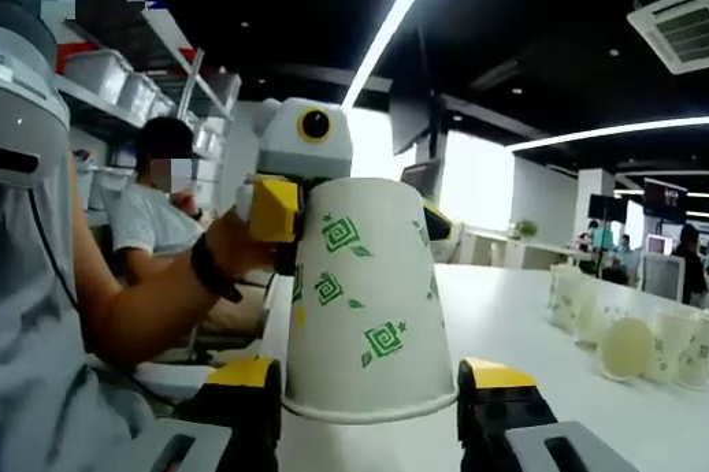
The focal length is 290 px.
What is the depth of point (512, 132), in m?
4.870
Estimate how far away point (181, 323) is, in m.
0.274
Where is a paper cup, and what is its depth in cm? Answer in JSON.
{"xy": [367, 356], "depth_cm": 8.7}
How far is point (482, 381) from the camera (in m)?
0.081
